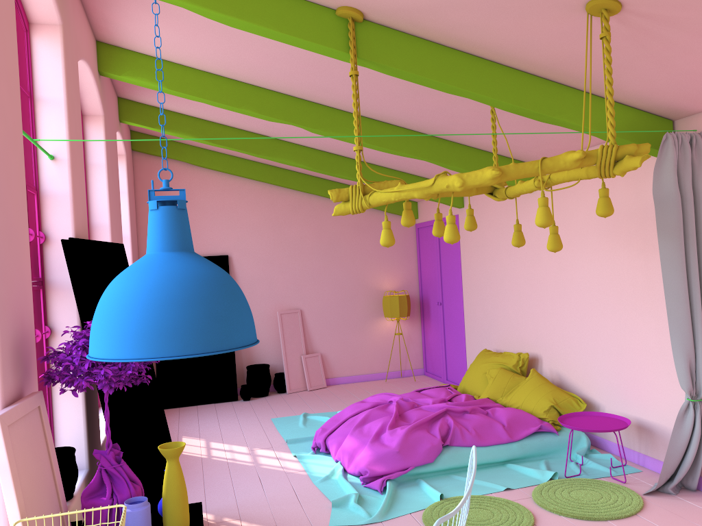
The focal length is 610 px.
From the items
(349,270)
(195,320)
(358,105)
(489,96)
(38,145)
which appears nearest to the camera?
(195,320)

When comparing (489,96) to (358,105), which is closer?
(358,105)

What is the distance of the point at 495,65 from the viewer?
4417mm

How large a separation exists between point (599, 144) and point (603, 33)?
96.7 inches

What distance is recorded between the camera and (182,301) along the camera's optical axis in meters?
1.74

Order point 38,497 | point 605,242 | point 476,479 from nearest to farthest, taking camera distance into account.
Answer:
point 38,497
point 476,479
point 605,242

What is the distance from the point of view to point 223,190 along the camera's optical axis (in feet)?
31.2

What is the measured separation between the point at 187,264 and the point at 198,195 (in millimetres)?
7863

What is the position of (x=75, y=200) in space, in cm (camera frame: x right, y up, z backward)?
(-181, 46, -400)

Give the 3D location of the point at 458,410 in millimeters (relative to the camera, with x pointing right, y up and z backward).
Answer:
(1044, -1360, -5876)

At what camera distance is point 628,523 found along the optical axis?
4.28 meters

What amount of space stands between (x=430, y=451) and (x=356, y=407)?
4.56 ft

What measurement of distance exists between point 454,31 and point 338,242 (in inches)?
239

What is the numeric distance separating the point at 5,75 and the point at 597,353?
5.37m

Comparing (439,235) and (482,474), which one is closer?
(439,235)

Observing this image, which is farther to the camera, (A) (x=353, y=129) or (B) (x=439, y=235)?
(A) (x=353, y=129)

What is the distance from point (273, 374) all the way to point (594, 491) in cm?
580

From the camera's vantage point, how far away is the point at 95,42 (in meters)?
5.53

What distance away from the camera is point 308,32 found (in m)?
4.06

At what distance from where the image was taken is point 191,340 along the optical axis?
5.63ft

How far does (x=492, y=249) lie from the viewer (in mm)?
7810

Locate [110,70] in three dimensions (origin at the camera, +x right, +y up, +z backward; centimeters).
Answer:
(-222, 184, -561)

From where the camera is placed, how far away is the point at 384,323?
10.2 metres
